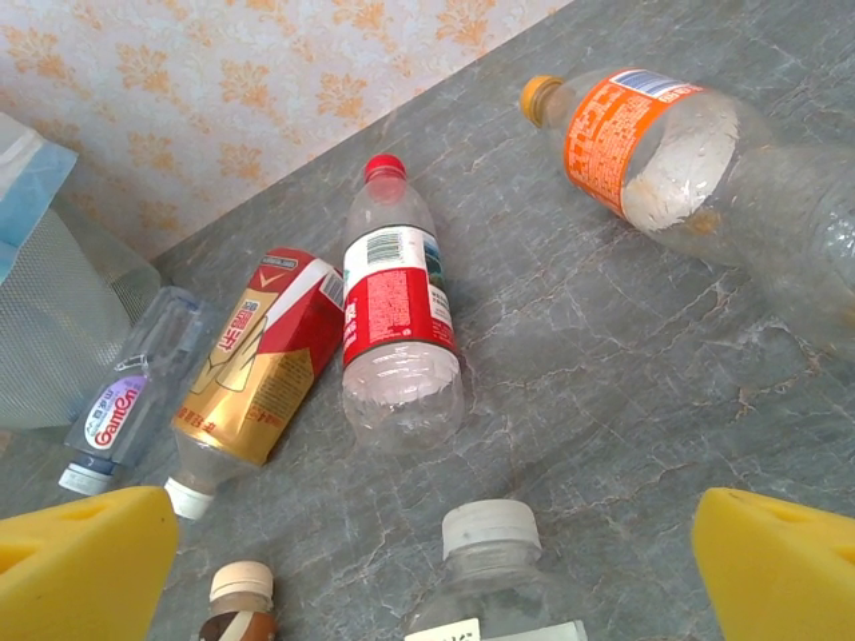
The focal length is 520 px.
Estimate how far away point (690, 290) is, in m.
0.258
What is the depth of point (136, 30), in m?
0.472
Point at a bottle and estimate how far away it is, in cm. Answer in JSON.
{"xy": [402, 397], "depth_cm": 25.5}
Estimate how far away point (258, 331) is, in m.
0.331
